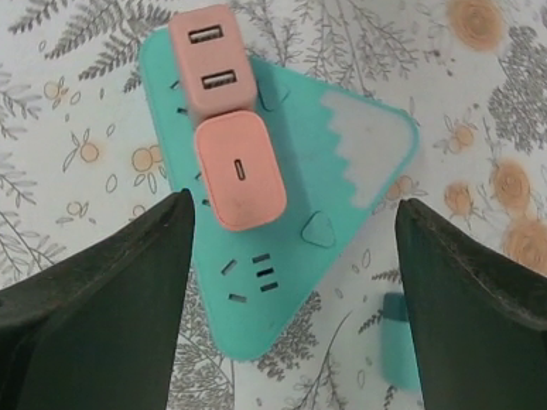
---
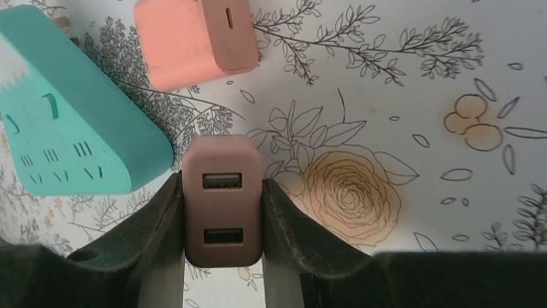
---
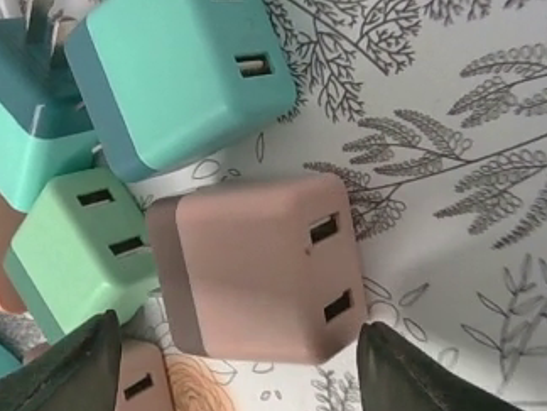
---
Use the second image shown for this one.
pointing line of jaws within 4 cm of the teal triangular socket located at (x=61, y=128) no
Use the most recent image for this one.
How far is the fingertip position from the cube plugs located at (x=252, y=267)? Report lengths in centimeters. roughly 1.6 cm
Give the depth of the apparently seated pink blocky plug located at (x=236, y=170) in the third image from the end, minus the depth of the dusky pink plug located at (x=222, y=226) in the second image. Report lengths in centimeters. 7.7 cm
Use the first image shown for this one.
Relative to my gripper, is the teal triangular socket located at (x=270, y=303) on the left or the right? left
